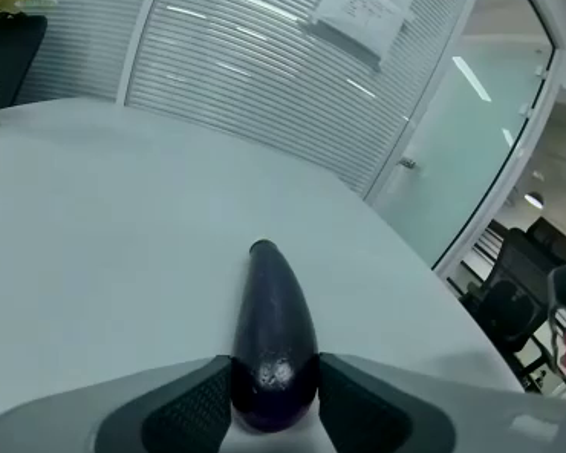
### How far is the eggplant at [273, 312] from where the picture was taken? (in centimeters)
10.8 cm.

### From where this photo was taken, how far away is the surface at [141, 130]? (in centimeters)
49.6 cm.

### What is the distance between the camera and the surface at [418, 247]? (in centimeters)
173.6 cm.

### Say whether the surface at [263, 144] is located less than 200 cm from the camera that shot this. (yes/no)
Yes.

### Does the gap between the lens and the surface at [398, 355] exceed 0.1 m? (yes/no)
Yes.

